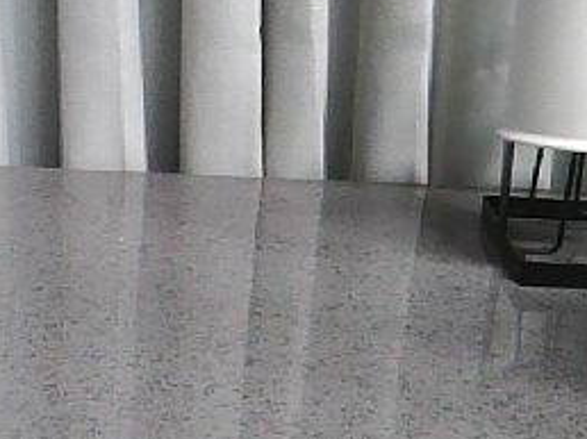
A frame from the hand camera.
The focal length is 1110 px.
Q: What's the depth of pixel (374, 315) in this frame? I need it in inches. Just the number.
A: 21.4
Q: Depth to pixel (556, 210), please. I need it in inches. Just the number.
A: 27.5
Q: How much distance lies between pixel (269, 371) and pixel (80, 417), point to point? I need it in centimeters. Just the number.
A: 8.8
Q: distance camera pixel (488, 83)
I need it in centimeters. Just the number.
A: 79.4
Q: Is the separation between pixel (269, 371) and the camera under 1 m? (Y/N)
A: Y.
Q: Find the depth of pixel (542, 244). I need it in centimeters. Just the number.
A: 64.6
